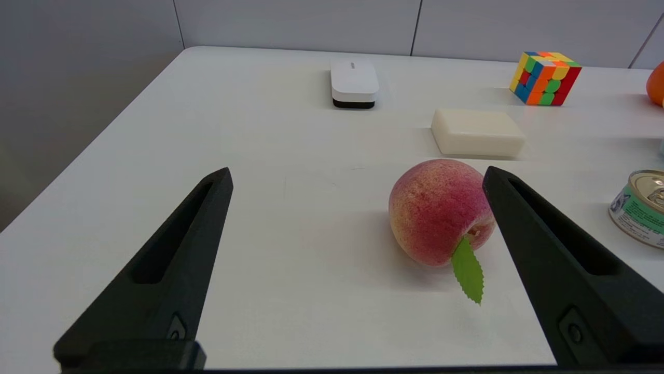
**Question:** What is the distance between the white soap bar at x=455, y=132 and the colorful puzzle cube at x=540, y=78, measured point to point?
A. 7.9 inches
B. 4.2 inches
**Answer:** A. 7.9 inches

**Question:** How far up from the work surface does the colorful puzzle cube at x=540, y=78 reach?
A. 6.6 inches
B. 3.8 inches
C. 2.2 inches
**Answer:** C. 2.2 inches

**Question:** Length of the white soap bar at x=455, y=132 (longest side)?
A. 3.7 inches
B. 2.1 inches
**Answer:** A. 3.7 inches

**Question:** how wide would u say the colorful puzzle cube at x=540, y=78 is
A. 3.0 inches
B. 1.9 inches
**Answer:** A. 3.0 inches

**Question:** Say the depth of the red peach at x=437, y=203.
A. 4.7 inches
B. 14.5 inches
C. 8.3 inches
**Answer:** C. 8.3 inches

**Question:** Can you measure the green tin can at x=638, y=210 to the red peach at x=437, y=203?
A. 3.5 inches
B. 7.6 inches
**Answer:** B. 7.6 inches

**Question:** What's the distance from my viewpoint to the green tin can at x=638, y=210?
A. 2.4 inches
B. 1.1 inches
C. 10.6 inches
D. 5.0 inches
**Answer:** C. 10.6 inches

